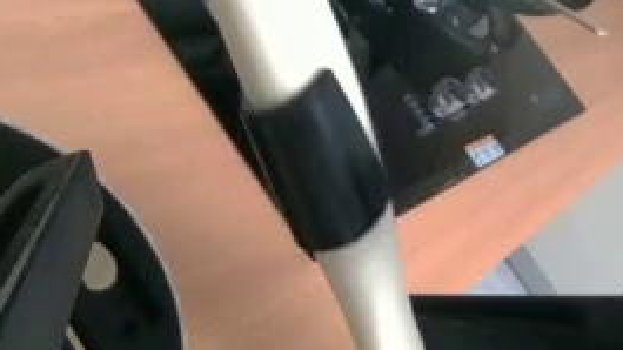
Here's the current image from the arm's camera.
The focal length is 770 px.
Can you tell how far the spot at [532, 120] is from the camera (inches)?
Around 37.3 inches.
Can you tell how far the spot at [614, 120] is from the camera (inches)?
Around 45.5 inches.
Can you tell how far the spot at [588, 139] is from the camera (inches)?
Around 41.0 inches.
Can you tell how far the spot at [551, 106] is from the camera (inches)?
Around 40.0 inches.
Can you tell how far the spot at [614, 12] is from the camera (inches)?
Around 59.1 inches.
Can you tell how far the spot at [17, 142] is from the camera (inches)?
Around 9.7 inches.
